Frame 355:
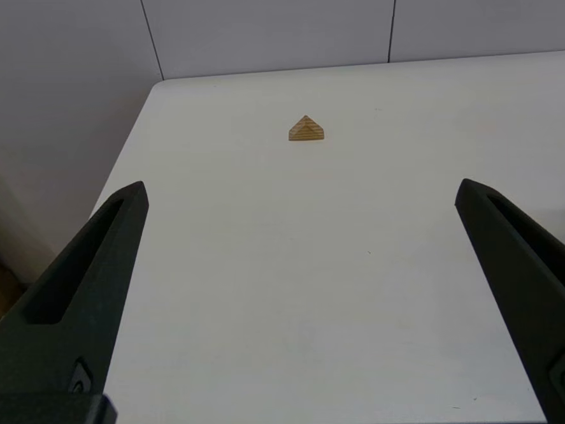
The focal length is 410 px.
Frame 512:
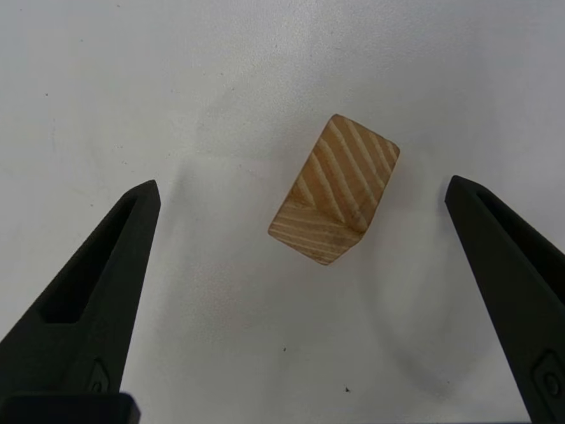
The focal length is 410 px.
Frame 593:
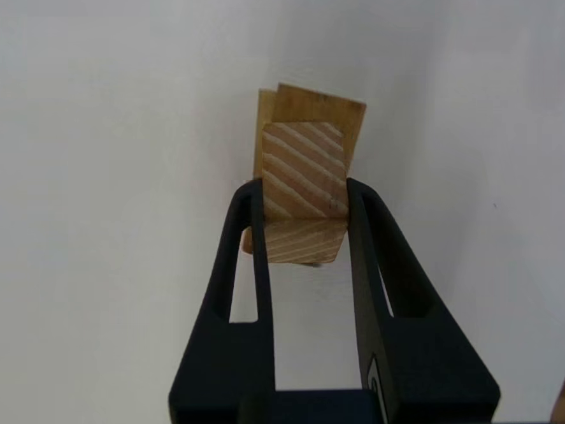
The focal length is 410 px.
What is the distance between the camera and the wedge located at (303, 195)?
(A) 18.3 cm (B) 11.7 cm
(B) 11.7 cm
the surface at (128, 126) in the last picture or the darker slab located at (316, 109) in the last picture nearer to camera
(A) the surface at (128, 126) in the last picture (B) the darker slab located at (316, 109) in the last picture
(B) the darker slab located at (316, 109) in the last picture
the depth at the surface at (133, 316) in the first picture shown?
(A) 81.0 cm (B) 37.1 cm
(B) 37.1 cm
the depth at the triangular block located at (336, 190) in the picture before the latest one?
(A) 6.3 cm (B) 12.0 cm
(B) 12.0 cm
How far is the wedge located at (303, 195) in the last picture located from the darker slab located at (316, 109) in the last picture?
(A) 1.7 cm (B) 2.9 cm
(B) 2.9 cm
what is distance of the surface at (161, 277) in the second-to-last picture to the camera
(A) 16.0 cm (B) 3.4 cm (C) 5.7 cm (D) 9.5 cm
(A) 16.0 cm
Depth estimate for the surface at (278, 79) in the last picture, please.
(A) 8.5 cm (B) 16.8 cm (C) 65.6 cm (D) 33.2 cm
(B) 16.8 cm
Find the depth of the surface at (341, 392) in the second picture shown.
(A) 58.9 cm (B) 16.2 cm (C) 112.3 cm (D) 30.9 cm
(B) 16.2 cm
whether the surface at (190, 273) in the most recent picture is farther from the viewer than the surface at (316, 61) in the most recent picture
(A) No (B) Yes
(B) Yes
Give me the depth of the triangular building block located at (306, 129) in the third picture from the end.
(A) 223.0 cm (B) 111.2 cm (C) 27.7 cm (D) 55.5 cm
(D) 55.5 cm
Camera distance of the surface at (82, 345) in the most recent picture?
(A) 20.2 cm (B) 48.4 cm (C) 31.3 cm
(A) 20.2 cm
